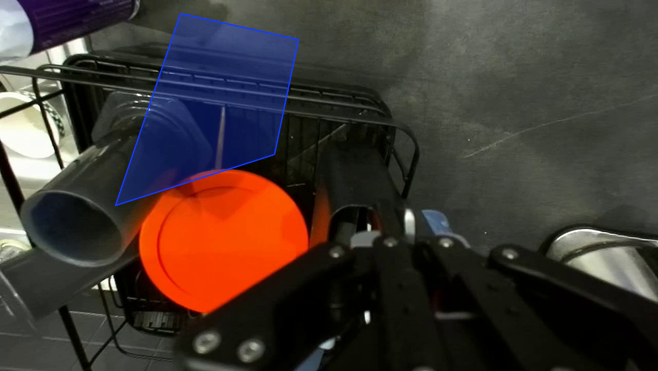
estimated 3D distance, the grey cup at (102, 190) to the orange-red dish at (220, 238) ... 0.14 m
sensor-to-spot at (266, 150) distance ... 0.38 m
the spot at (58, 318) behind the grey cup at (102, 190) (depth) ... 0.31 m
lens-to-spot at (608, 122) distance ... 0.36 m
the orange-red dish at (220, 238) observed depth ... 0.38 m
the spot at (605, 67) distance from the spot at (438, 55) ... 0.15 m
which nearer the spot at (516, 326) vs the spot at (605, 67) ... the spot at (516, 326)
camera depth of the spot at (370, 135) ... 0.32 m
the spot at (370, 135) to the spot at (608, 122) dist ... 0.23 m
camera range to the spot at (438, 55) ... 0.34 m
